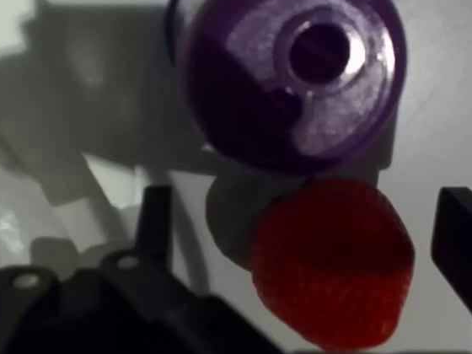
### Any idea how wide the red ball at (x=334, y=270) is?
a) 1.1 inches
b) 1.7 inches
b)

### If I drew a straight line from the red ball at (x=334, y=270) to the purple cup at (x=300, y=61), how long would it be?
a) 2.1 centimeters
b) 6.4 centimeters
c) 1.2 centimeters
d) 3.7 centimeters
b)

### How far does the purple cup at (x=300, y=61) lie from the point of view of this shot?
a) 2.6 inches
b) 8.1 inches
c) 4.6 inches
c)

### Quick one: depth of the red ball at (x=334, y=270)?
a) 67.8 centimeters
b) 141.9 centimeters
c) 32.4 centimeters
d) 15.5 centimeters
d)

